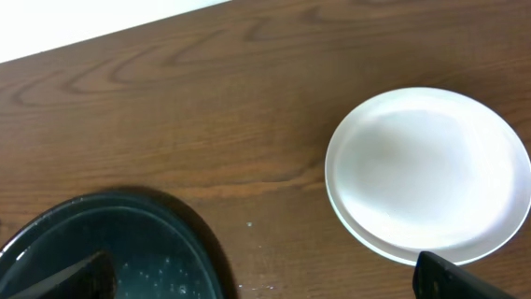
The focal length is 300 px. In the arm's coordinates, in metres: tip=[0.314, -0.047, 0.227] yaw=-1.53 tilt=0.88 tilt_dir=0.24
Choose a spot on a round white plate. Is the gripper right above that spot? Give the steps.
Round white plate: at (428, 176)
Spot straight below the gripper: (316, 296)
Error right in the image ~ 0.126 m
Error up in the image ~ 0.116 m
Image right, in the arm's axes = (cos(yaw), sin(yaw)) = (cos(-1.53), sin(-1.53)) = (0.041, -0.999)
Image up, in the arm's axes = (-sin(yaw), cos(yaw)) = (0.999, 0.041)
Move = error right * image right + error up * image up = 0.126 * (0.041, -0.999) + 0.116 * (0.999, 0.041) = (0.121, -0.121) m
Target = tip + move = (0.314, -0.047) + (0.121, -0.121) = (0.435, -0.168) m
Length of the move = sqrt(0.121**2 + (-0.121)**2) = 0.171 m
Lined up (within 0.02 m)? 0.171 >= 0.02, so no
